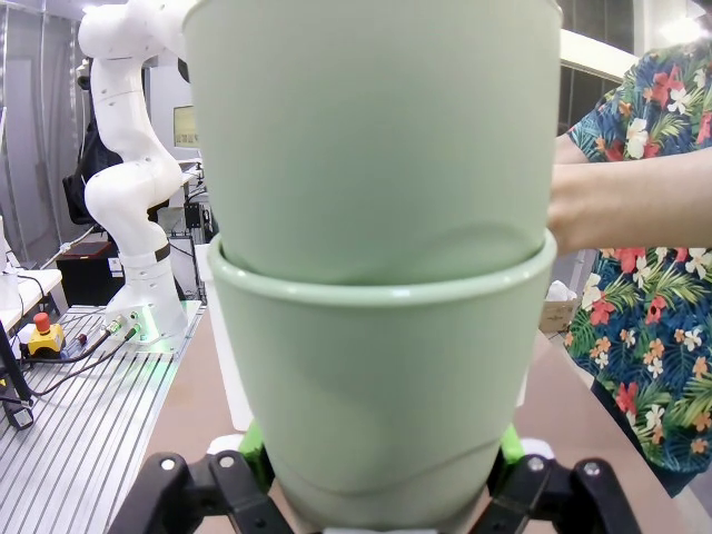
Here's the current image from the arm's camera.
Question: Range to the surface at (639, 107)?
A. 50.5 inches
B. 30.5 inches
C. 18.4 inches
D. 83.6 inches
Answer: C

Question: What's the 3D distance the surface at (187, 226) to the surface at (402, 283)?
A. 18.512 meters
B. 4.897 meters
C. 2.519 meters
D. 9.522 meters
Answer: C

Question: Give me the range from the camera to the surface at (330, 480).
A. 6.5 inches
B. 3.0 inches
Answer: B

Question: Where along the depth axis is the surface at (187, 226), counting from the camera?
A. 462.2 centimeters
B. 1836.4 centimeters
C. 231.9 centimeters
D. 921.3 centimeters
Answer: C

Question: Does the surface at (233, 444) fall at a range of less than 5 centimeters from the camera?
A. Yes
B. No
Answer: B

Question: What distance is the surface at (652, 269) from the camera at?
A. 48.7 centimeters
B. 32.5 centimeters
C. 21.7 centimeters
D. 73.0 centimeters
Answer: A

